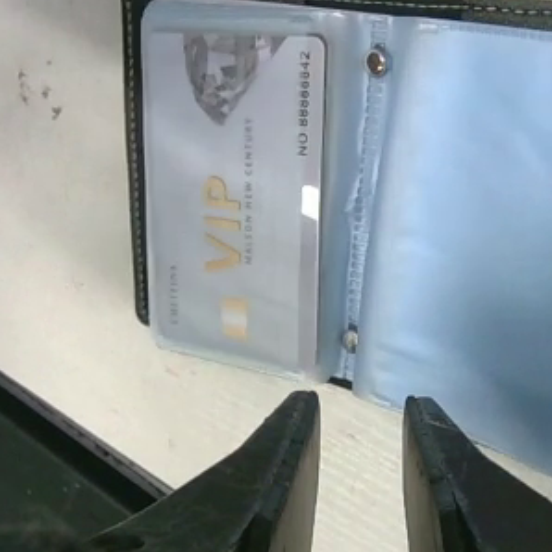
lens-to-white credit card distance: 0.188 meters.
approx. length of the white credit card: 0.089 meters.
